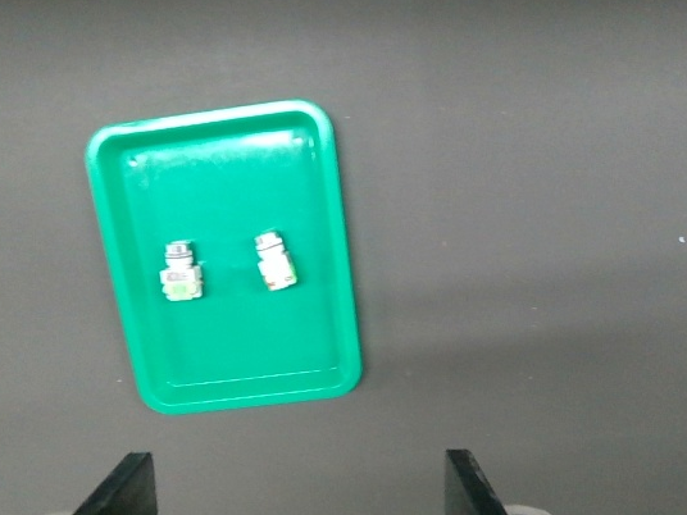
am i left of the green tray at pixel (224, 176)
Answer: No
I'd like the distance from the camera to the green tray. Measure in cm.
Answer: 55.2
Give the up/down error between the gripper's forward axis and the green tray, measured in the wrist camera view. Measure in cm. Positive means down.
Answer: -16.1
